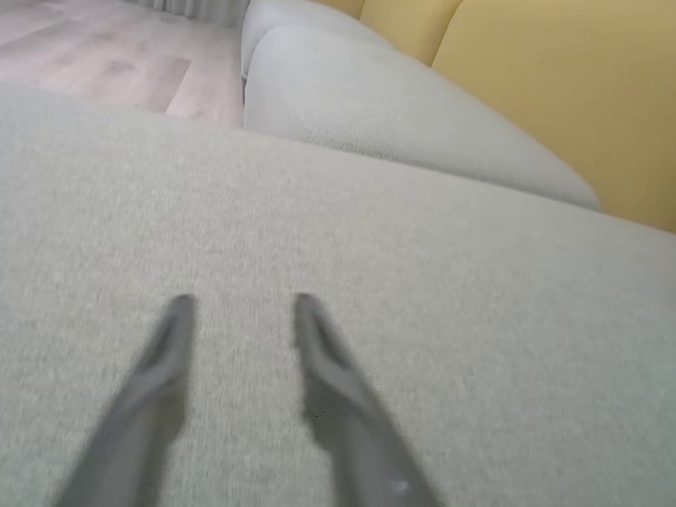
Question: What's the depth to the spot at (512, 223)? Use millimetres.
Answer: The camera is 427 mm from the spot at (512, 223).

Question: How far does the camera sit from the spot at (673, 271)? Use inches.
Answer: Approximately 18.4 in.

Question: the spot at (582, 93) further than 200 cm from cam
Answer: no

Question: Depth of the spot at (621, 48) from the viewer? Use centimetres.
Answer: That's 94.7 cm.

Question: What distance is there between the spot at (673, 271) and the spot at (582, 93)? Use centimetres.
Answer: That's roughly 66.1 cm.

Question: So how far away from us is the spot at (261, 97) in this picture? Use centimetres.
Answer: It's 101.7 cm away.

